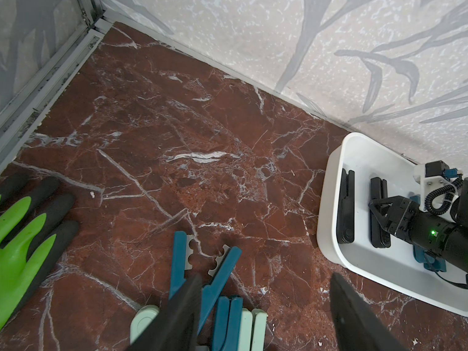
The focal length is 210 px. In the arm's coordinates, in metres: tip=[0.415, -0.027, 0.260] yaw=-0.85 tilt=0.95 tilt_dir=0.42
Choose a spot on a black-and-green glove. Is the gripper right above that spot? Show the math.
Black-and-green glove: at (38, 242)
Spot straight below the gripper: (200, 272)
Error right in the picture ≈ -0.186 m
Error up in the picture ≈ 0.031 m
Picture right, in the arm's axes = (cos(yaw), sin(yaw)) = (cos(-0.85), sin(-0.85)) = (0.660, -0.751)
Picture up, in the arm's axes = (-sin(yaw), cos(yaw)) = (0.751, 0.660)
Move = error right · picture right + error up · picture up = -0.186 · (0.660, -0.751) + 0.031 · (0.751, 0.660) = (-0.099, 0.160) m
New position = tip + move = (0.415, -0.027) + (-0.099, 0.160) = (0.316, 0.133) m
Distance to move = √((-0.099)² + 0.160²) = 0.188 m
Lined up (within 0.02 m)? 0.188 ≥ 0.02, so no
